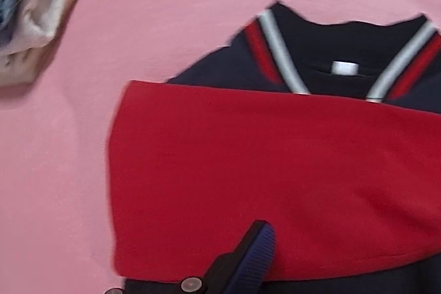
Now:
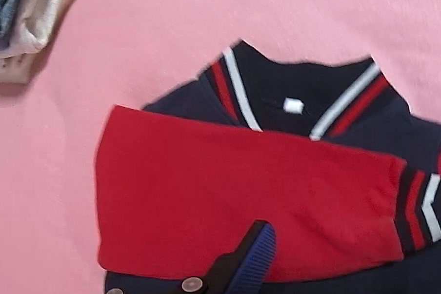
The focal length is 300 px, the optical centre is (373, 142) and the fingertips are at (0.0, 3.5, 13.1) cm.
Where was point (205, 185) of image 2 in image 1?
[243, 163]
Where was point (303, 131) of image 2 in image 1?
[359, 94]
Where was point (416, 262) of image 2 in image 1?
out of view
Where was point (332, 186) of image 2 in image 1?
[400, 156]
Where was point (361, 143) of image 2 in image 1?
[426, 105]
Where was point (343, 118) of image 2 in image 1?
[402, 79]
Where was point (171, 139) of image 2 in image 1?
[200, 112]
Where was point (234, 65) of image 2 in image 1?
[271, 26]
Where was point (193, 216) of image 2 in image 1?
[229, 204]
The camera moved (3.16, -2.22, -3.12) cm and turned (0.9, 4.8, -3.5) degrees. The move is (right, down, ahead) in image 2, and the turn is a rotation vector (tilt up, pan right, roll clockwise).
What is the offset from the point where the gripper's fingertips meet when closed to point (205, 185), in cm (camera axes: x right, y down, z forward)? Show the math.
Same point in image 1: (243, 163)
Lens distortion: too large to triangulate
Estimated depth: about 19.1 cm
Right of the camera: about -12.2 cm
Down from the camera: about 3.1 cm
Offset = (right, down, depth) - fingertips = (-12.2, 3.1, 19.1) - (0.0, 3.5, 13.1) = (-12.2, -0.4, 6.0) cm
Is that point where the fingertips would close? no
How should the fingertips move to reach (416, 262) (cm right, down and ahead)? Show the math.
Same point in image 1: out of view, so can't triangulate
Estimated depth: about 21.0 cm
Right of the camera: about 3.2 cm
Down from the camera: about 9.0 cm
Offset = (right, down, depth) - fingertips = (3.2, 9.0, 21.0) - (0.0, 3.5, 13.1) = (3.2, 5.5, 7.9) cm
Is that point where the fingertips would close? no
